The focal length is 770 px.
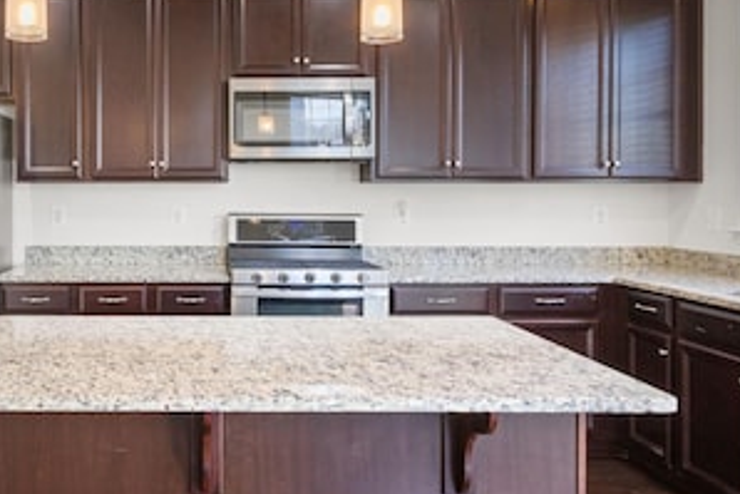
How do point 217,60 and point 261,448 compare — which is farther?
point 217,60

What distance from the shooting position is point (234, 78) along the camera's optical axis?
403 centimetres

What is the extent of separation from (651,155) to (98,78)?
302 centimetres

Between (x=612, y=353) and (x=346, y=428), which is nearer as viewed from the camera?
(x=346, y=428)

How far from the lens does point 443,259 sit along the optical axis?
4.64 m

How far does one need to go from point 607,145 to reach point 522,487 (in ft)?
9.54

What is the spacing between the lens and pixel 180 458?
1.77 m

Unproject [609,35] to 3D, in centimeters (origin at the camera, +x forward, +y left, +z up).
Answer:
(445, -124, 115)

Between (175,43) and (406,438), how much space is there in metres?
2.82

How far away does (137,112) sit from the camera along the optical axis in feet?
13.0

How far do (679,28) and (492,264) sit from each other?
62.8 inches

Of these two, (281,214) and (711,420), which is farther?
(281,214)

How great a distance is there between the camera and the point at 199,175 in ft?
13.2

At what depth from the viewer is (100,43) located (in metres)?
3.88

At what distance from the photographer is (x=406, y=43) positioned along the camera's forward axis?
13.9 ft

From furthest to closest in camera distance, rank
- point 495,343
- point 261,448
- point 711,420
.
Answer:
point 711,420 > point 495,343 > point 261,448

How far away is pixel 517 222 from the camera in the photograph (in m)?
4.75

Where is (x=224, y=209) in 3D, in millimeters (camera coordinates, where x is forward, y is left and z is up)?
(4382, 855, 218)

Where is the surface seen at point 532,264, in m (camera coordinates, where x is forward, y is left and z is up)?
(4.71, -0.89, -0.09)

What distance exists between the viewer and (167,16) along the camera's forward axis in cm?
394

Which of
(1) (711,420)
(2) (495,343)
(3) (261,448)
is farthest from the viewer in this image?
(1) (711,420)

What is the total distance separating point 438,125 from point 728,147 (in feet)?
4.78

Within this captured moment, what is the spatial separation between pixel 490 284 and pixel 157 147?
1.87 m
